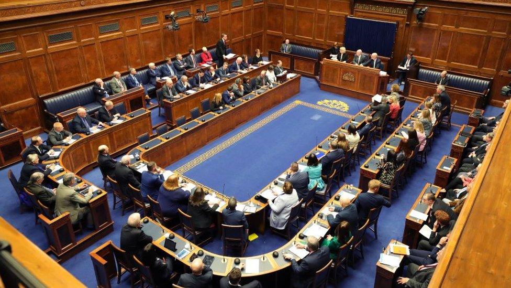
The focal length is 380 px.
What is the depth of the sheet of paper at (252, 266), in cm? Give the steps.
Opposite edges: (252, 258), (252, 273)
Actual size ≈ 23.4 cm
Size in pixels = 273 − 258 = 15 px
Distance from the camera = focal length × actual size / size in pixels = 380 × 23.4 / 15 = 592.8 cm
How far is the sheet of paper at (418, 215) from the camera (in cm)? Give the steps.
Opposite edges: (410, 212), (427, 218)
Actual size ≈ 33.1 cm
Size in pixels = √((427 − 410)² + (218 − 212)²) = 18 px
Distance from the camera = focal length × actual size / size in pixels = 380 × 33.1 / 18 = 698.8 cm
